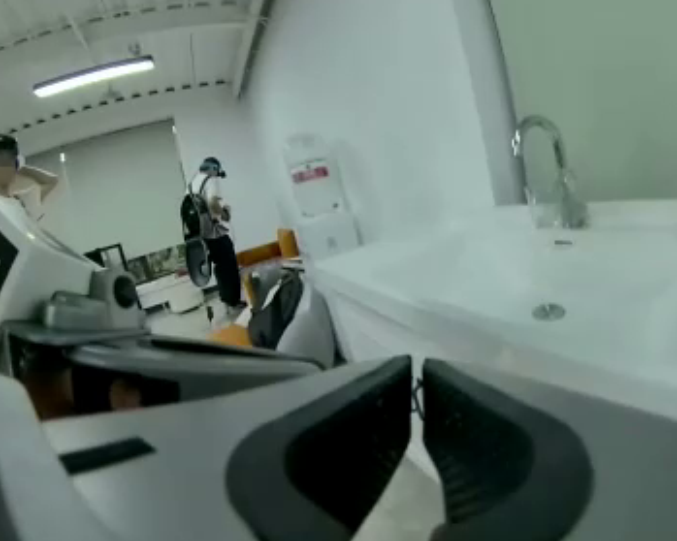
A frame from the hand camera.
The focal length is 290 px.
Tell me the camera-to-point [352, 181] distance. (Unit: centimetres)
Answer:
The camera is 157.1 cm from point [352, 181].
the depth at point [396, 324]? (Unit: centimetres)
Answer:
57.2 cm or so.
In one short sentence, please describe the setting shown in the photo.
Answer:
The setting is an indoor room with pale walls, a washing area on the right and people standing in the background.
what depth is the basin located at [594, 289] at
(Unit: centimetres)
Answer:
I'd say 43.3 cm.
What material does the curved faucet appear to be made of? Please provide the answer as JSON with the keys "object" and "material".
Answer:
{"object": "faucet", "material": "shiny metal"}
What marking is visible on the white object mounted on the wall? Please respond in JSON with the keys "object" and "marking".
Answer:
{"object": "white wall-mounted object", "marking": "red band on a label"}
